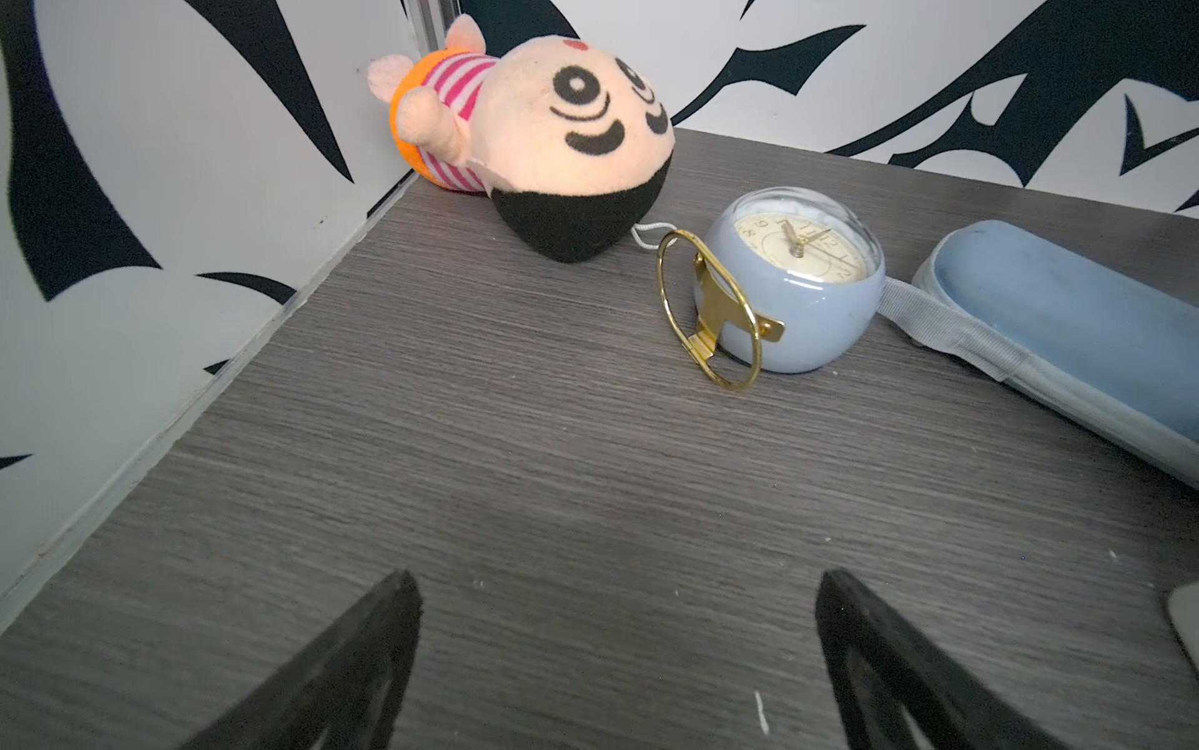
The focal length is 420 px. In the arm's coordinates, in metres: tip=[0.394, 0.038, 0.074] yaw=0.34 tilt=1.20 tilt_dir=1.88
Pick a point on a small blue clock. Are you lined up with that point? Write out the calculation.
Small blue clock: pixel (798, 286)
Where the gripper would land if it went straight down: (599, 648)
Offset right in the image ≈ 0.080 m
Offset up in the image ≈ 0.114 m
Image right, in the arm's axes = (cos(yaw), sin(yaw)) = (cos(0.34), sin(0.34)) = (0.943, 0.333)
Image up, in the arm's axes = (-sin(yaw), cos(yaw)) = (-0.333, 0.943)
Move = offset right × image right + offset up × image up = 0.080 × (0.943, 0.333) + 0.114 × (-0.333, 0.943) = (0.037, 0.134) m
Target = tip + move = (0.394, 0.038) + (0.037, 0.134) = (0.431, 0.172) m
Distance to move = √(0.037² + 0.134²) = 0.139 m
Lined up (within 0.02 m)? 0.139 ≥ 0.02, so no
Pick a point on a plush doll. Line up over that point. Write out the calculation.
Plush doll: pixel (539, 142)
Where the gripper would land if it went straight down: (599, 648)
Offset right in the image ≈ -0.035 m
Offset up in the image ≈ 0.185 m
Image right, in the arm's axes = (cos(yaw), sin(yaw)) = (cos(0.34), sin(0.34)) = (0.943, 0.333)
Image up, in the arm's axes = (-sin(yaw), cos(yaw)) = (-0.333, 0.943)
Move = offset right × image right + offset up × image up = -0.035 × (0.943, 0.333) + 0.185 × (-0.333, 0.943) = (-0.095, 0.163) m
Target = tip + move = (0.394, 0.038) + (-0.095, 0.163) = (0.299, 0.201) m
Distance to move = √((-0.095)² + 0.163²) = 0.189 m
Lined up before moving (within 0.02 m)? 0.189 ≥ 0.02, so no
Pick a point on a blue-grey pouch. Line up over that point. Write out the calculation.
Blue-grey pouch: pixel (1063, 325)
Where the gripper would land if it went straight down: (599, 648)
Offset right in the image ≈ 0.209 m
Offset up in the image ≈ 0.112 m
Image right, in the arm's axes = (cos(yaw), sin(yaw)) = (cos(0.34), sin(0.34)) = (0.943, 0.333)
Image up, in the arm's axes = (-sin(yaw), cos(yaw)) = (-0.333, 0.943)
Move = offset right × image right + offset up × image up = 0.209 × (0.943, 0.333) + 0.112 × (-0.333, 0.943) = (0.160, 0.175) m
Target = tip + move = (0.394, 0.038) + (0.160, 0.175) = (0.554, 0.213) m
Distance to move = √(0.160² + 0.175²) = 0.237 m
Lined up before moving (within 0.02 m)? 0.237 ≥ 0.02, so no
